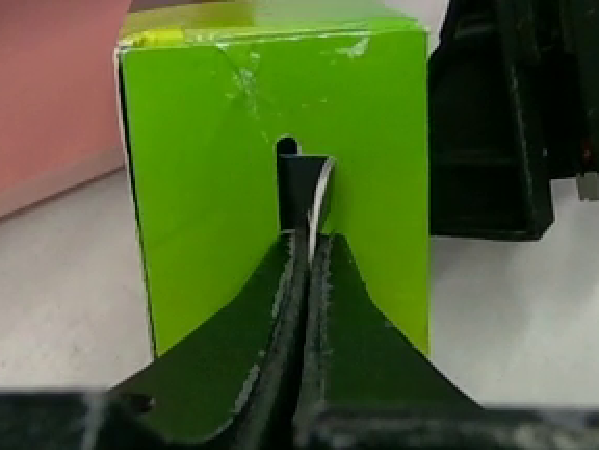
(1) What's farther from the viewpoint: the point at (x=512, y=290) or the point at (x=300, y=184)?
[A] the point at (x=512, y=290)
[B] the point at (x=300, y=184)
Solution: [A] the point at (x=512, y=290)
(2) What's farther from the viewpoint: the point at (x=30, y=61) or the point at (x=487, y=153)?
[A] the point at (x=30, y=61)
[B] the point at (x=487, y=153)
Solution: [A] the point at (x=30, y=61)
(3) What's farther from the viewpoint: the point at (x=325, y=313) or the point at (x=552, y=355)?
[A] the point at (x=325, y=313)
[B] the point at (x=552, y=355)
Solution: [B] the point at (x=552, y=355)
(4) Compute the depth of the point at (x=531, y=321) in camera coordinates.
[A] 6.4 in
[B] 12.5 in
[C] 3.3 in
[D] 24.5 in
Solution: [B] 12.5 in
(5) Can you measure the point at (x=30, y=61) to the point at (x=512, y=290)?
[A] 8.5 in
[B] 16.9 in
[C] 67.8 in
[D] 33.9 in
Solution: [A] 8.5 in
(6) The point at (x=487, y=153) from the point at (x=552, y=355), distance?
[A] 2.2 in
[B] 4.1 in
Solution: [B] 4.1 in
